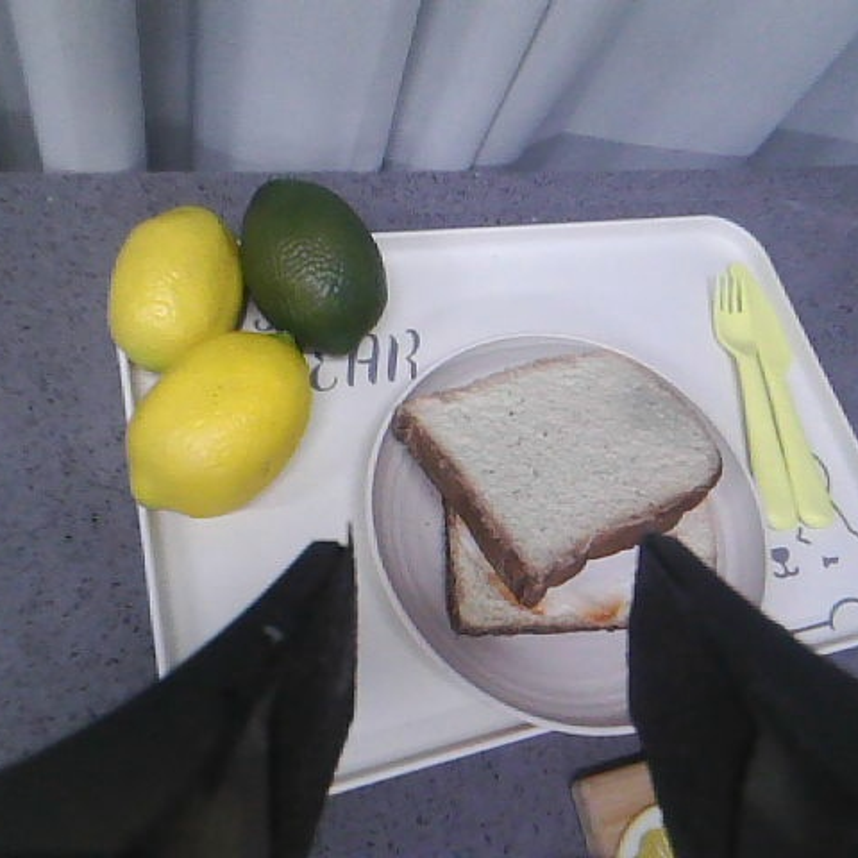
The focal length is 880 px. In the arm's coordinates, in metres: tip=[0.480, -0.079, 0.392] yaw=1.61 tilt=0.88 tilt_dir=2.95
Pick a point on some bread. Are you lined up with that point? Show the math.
Bread: at (567, 456)
Spot straight below the gripper: (282, 790)
Gap right in the image ~ 0.102 m
Gap up in the image ~ 0.134 m
Image right, in the arm's axes = (cos(yaw), sin(yaw)) = (cos(1.61), sin(1.61)) = (-0.039, 0.999)
Image up, in the arm's axes = (-sin(yaw), cos(yaw)) = (-0.999, -0.039)
Move = gap right * image right + gap up * image up = 0.102 * (-0.039, 0.999) + 0.134 * (-0.999, -0.039) = (-0.138, 0.097) m
New position = tip + move = (0.480, -0.079) + (-0.138, 0.097) = (0.342, 0.018) m
Length of the move = sqrt((-0.138)**2 + 0.097**2) = 0.169 m
Lined up (within 0.02 m)? 0.169 >= 0.02, so no
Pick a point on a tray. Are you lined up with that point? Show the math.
Tray: at (622, 285)
Spot straight below the gripper: (282, 790)
Gap right in the image ~ 0.165 m
Gap up in the image ~ 0.279 m
Image right, in the arm's axes = (cos(yaw), sin(yaw)) = (cos(1.61), sin(1.61)) = (-0.039, 0.999)
Image up, in the arm's axes = (-sin(yaw), cos(yaw)) = (-0.999, -0.039)
Move = gap right * image right + gap up * image up = 0.165 * (-0.039, 0.999) + 0.279 * (-0.999, -0.039) = (-0.285, 0.154) m
New position = tip + move = (0.480, -0.079) + (-0.285, 0.154) = (0.195, 0.075) m
Length of the move = sqrt((-0.285)**2 + 0.154**2) = 0.324 m
Lined up (within 0.02 m)? 0.324 >= 0.02, so no
